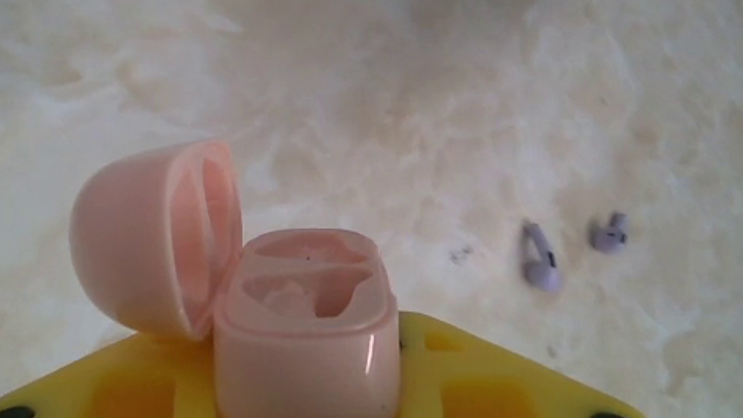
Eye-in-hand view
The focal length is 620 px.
Q: Now find how far the lid @ (155, 218) is from the pink charging case @ (169, 291).
A: 0.8 centimetres
Q: From this photo, how wide is the lid @ (155, 218)?
A: 2.1 centimetres
